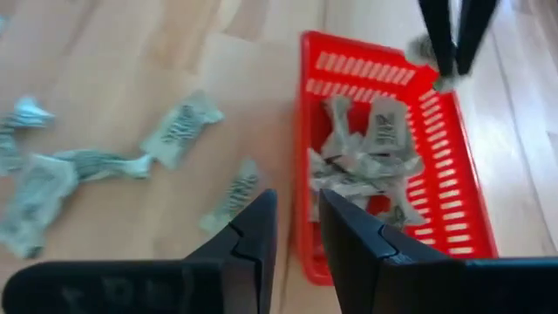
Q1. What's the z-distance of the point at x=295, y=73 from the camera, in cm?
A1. roughly 23.9 cm

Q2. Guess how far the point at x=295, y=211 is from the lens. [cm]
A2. roughly 19.3 cm

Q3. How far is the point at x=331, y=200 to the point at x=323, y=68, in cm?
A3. roughly 13.6 cm

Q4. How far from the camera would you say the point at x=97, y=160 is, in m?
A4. roughly 0.165 m

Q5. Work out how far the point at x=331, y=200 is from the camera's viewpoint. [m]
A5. roughly 0.095 m

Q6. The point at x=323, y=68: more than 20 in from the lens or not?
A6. nope

